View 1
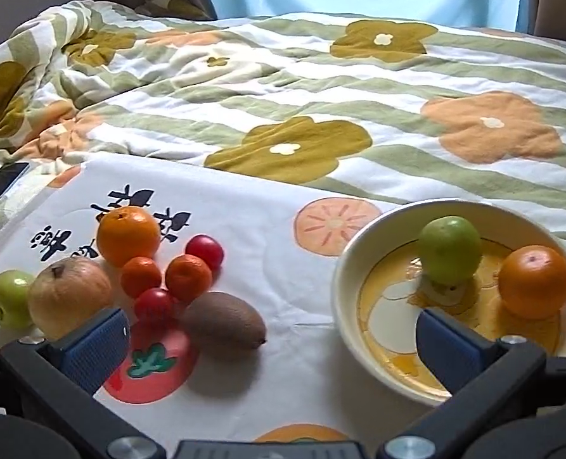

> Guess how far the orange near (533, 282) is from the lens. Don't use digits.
three hundred seven millimetres
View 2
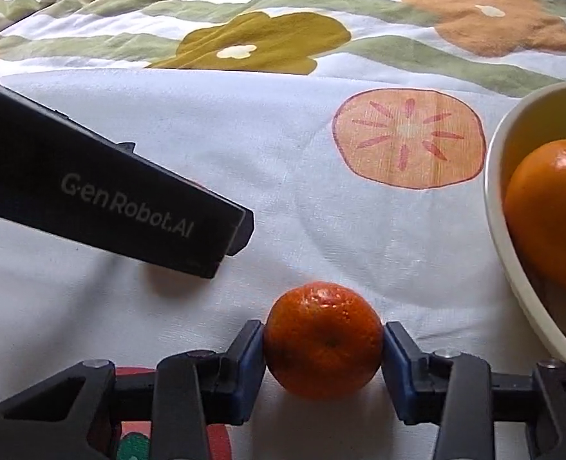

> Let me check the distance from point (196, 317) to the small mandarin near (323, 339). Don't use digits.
seventy-six millimetres
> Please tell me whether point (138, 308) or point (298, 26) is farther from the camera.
point (298, 26)
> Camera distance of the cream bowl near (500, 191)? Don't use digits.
one hundred sixty-nine millimetres
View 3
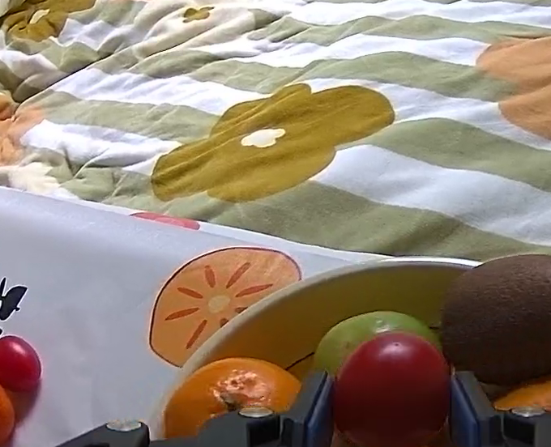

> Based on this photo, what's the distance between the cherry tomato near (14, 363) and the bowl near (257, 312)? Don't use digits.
one hundred forty-nine millimetres
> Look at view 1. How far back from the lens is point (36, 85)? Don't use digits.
one thousand seventy-four millimetres
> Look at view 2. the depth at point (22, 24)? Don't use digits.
eight hundred twenty millimetres
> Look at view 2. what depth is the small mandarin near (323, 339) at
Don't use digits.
one hundred twenty-six millimetres
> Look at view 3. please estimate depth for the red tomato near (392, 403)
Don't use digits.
one hundred twenty-nine millimetres
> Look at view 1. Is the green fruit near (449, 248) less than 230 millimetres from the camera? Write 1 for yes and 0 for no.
0
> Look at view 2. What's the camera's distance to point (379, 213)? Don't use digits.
two hundred twelve millimetres
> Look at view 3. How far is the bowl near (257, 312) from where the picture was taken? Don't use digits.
two hundred fifty-nine millimetres
